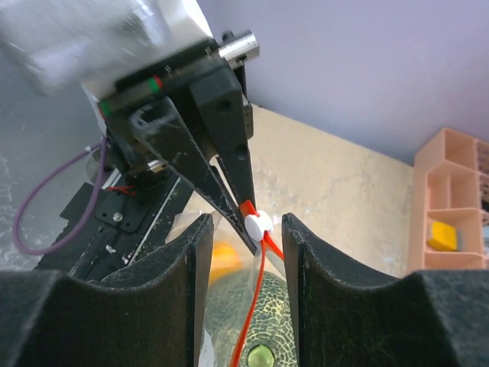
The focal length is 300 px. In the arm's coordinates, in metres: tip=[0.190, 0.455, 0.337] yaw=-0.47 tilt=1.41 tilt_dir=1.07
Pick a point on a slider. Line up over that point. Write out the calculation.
Slider: pixel (259, 223)
Going straight down, the gripper lands at: (222, 286)
Error right in the image ≈ 0.009 m
Error up in the image ≈ 0.006 m
Image right, in the arm's axes = (cos(yaw), sin(yaw)) = (cos(-0.47), sin(-0.47)) = (0.892, -0.453)
Image up, in the arm's axes = (-sin(yaw), cos(yaw)) = (0.453, 0.892)
Move = error right · image right + error up · image up = 0.009 · (0.892, -0.453) + 0.006 · (0.453, 0.892) = (0.011, 0.001) m
Target = tip + move = (0.190, 0.455) + (0.011, 0.001) = (0.201, 0.456) m
Distance to move = √(0.011² + 0.001²) = 0.011 m
Lined up already (within 0.02 m)? 0.011 < 0.02, so yes
